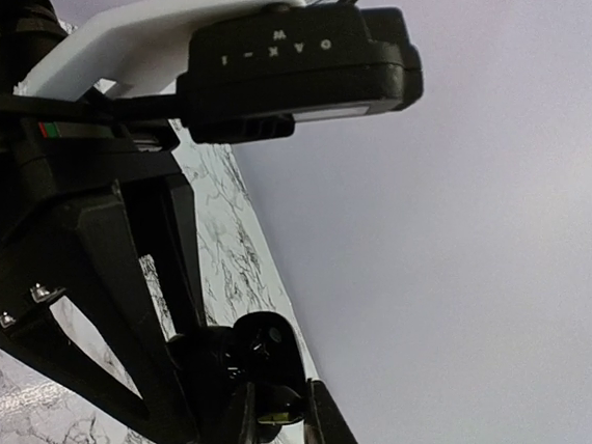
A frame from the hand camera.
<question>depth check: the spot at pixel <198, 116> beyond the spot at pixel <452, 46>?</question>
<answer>no</answer>
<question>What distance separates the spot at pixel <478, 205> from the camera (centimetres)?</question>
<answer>55.8 cm</answer>
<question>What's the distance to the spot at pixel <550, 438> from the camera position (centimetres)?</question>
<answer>48.0 cm</answer>
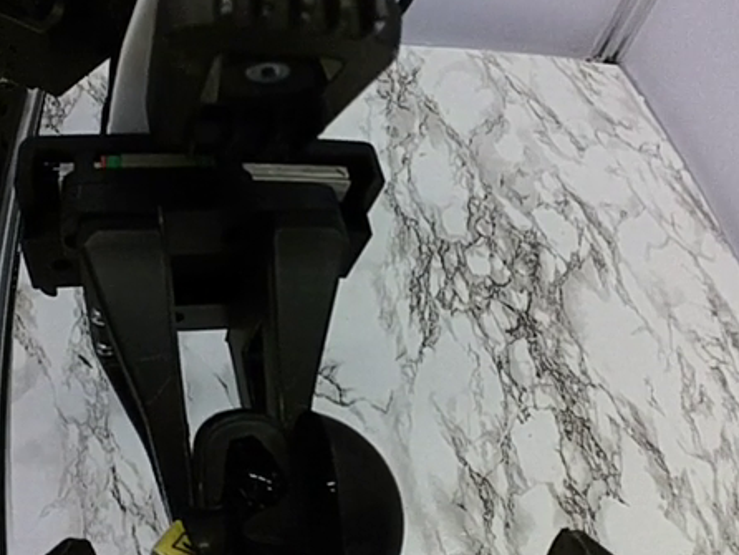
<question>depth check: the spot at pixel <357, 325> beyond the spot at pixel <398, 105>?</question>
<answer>no</answer>
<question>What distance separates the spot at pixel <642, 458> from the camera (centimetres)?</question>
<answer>40.6 cm</answer>
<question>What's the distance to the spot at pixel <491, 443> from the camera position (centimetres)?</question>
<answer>38.8 cm</answer>
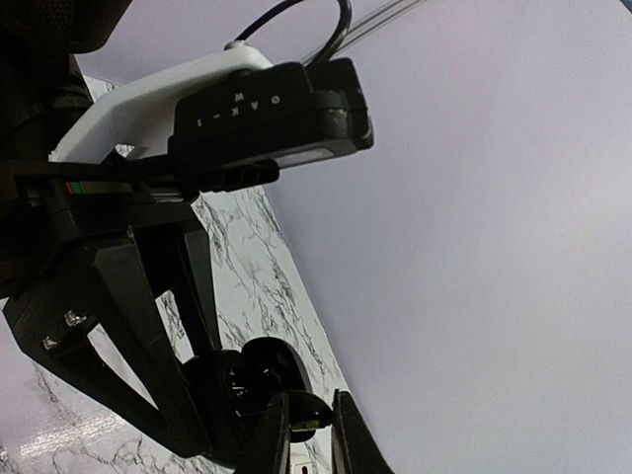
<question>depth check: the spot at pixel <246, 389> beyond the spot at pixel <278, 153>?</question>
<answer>yes</answer>
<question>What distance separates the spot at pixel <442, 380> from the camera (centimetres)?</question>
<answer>57.6 cm</answer>
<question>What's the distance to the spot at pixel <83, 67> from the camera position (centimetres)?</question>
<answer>46.7 cm</answer>
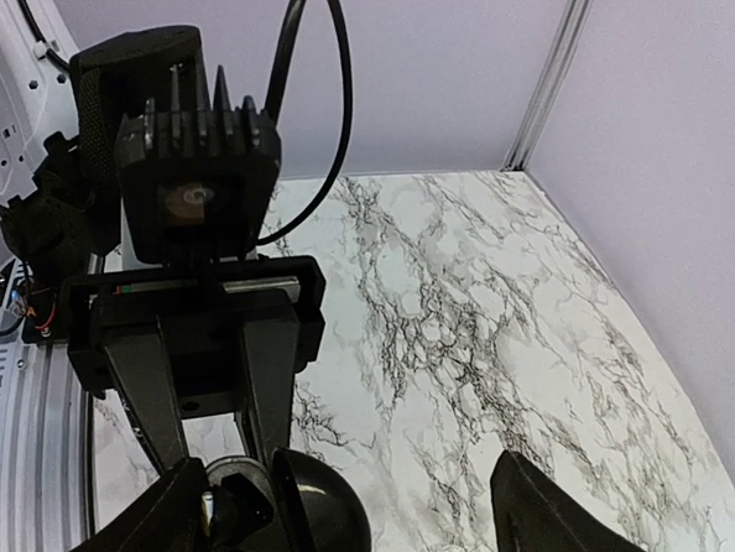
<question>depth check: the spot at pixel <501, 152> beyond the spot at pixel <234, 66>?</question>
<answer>yes</answer>
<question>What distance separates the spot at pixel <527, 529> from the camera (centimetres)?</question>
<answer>7.6 cm</answer>
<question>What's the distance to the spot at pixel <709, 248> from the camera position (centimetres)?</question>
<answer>44.3 cm</answer>
